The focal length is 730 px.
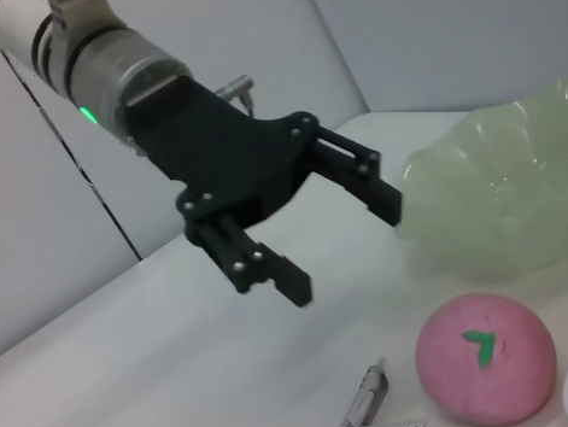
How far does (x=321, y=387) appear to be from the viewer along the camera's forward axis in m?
0.469

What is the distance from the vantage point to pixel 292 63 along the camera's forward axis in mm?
941

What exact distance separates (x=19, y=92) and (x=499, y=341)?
65.2 cm

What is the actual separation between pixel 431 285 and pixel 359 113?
0.510 metres

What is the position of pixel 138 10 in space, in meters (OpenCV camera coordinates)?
(-0.171, -0.238, 0.859)

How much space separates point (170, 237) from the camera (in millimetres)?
926

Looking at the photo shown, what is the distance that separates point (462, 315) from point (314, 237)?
334mm

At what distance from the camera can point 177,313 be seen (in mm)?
690

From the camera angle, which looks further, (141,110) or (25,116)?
(25,116)

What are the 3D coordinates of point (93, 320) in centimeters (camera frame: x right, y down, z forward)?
(-20.2, 11.3, 78.2)

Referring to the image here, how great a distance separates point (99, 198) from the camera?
0.882m

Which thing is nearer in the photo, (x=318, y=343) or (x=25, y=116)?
(x=318, y=343)

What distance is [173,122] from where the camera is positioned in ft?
1.289

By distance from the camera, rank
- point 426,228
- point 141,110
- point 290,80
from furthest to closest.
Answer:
point 290,80 > point 426,228 > point 141,110

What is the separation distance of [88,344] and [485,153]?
0.422m

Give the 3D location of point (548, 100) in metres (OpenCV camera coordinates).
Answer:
(0.207, -0.089, 0.573)

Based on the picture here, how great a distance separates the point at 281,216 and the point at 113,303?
205 mm

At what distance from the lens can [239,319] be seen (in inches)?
24.27

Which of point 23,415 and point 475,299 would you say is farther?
point 23,415

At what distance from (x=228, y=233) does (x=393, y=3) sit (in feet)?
1.682

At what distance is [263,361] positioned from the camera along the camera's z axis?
0.534m

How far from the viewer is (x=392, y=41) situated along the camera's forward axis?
2.752 feet

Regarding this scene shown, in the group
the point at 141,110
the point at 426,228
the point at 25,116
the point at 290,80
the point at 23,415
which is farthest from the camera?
the point at 290,80
